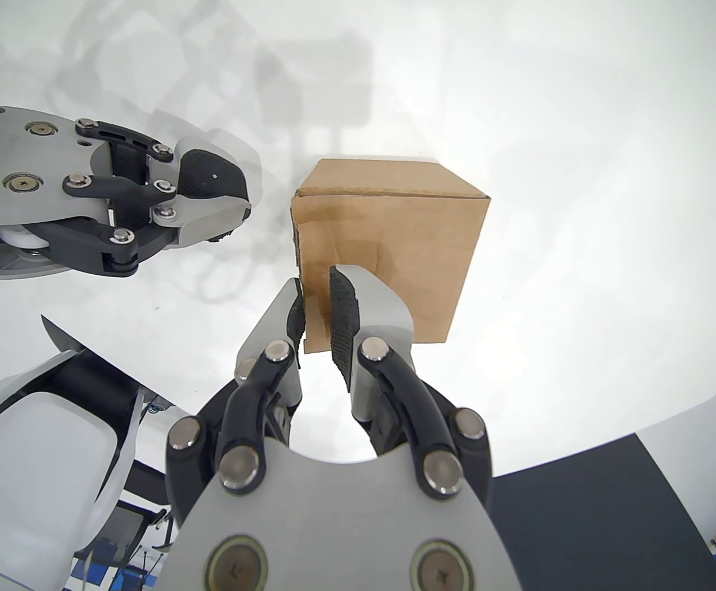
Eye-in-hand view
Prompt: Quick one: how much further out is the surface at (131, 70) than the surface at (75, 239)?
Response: 5.7 cm

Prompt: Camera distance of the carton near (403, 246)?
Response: 12.0 cm

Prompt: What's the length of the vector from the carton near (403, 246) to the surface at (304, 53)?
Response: 12.8 cm

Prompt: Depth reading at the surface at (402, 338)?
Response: 9.4 cm

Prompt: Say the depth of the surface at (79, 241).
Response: 9.6 cm

